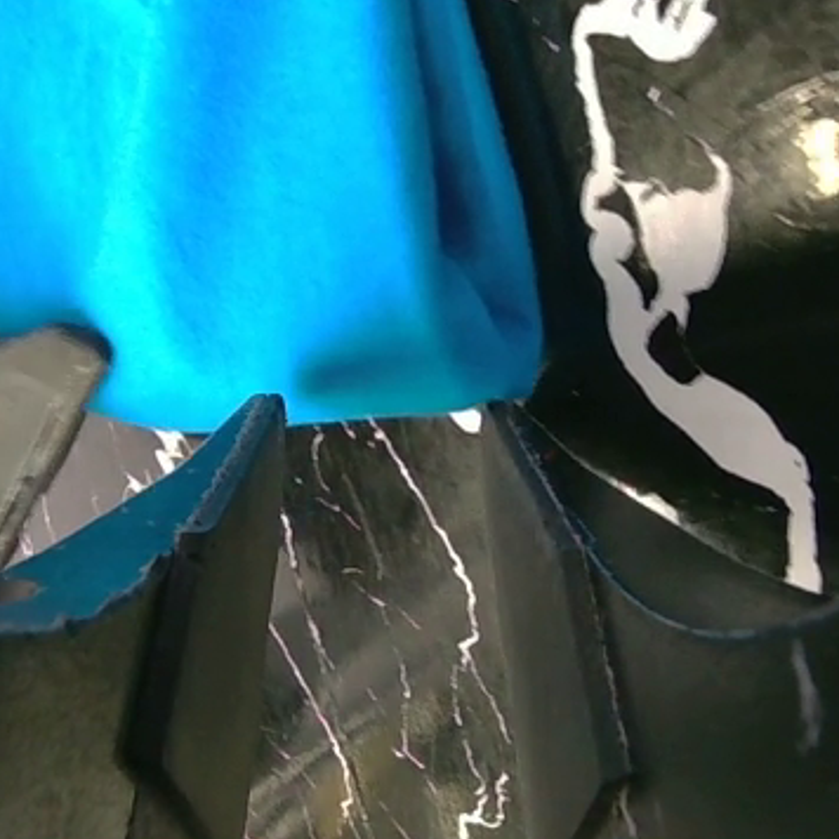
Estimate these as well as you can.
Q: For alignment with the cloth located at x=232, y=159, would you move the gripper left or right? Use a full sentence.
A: With respect to the fingers, the cloth located at x=232, y=159 is located on the left.
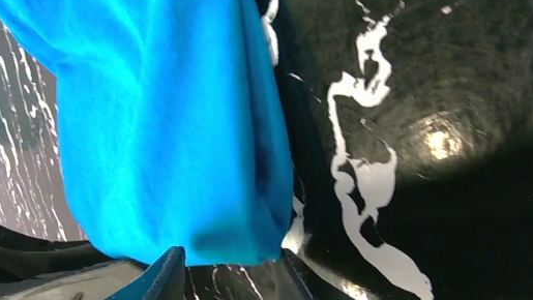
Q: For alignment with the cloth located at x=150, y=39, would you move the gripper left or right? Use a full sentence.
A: With respect to the fingers, the cloth located at x=150, y=39 is located on the left.
